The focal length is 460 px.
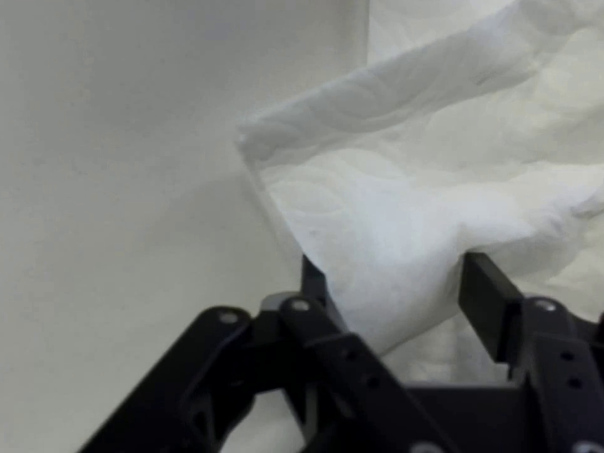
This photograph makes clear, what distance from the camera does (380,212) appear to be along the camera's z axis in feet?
0.540

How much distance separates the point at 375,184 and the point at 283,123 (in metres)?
0.039

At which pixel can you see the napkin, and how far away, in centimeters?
(501, 148), 16.8 centimeters

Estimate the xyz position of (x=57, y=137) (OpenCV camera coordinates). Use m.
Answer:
(-0.083, -0.030, 0.159)

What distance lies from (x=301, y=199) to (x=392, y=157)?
0.124 ft

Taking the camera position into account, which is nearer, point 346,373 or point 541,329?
point 346,373

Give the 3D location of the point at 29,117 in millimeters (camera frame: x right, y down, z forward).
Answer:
(-92, -36, 157)

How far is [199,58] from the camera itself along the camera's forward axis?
0.164 metres

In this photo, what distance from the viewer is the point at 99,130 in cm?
16.1

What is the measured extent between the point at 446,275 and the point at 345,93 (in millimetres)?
73

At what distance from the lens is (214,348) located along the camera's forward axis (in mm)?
104

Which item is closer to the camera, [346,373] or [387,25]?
[346,373]

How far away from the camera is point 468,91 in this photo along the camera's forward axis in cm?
16.9

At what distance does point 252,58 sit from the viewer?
0.167m

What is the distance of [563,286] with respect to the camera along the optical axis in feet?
0.559

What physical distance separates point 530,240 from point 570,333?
56 mm

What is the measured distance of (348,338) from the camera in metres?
0.102

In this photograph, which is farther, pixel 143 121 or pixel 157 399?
pixel 143 121
